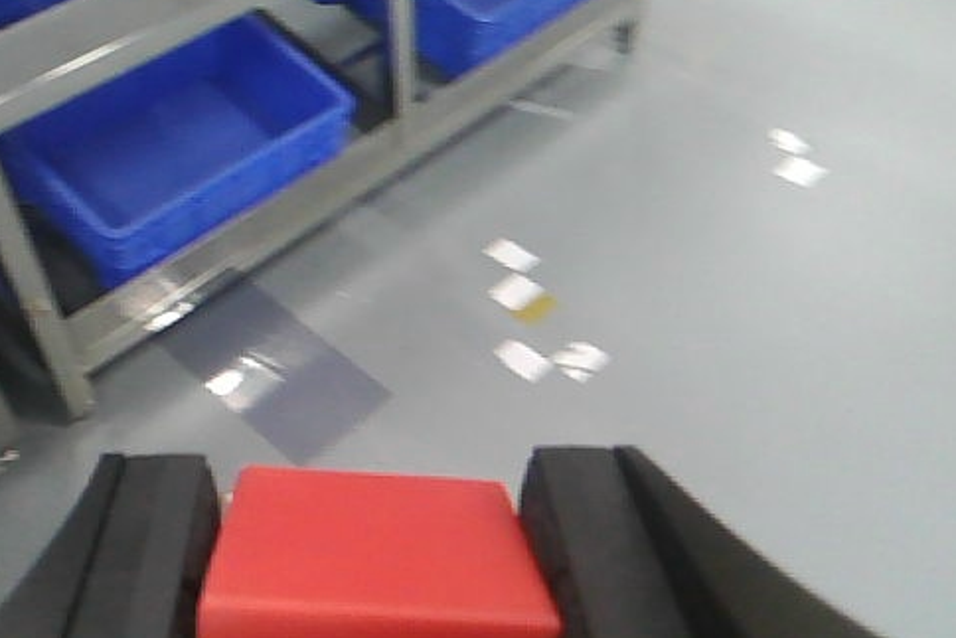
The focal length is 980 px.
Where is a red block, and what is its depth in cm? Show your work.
Pixel: (378, 633)
Edge pixels: (198, 613), (557, 613)
Apparent size = 557 - 198 = 359 px
Actual size ≈ 3.5 cm
Distance from the camera = focal length · actual size / apparent size = 980 · 3.5 / 359 = 9.6 cm
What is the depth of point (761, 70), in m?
1.795
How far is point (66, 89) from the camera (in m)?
1.115
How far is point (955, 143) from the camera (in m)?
1.601
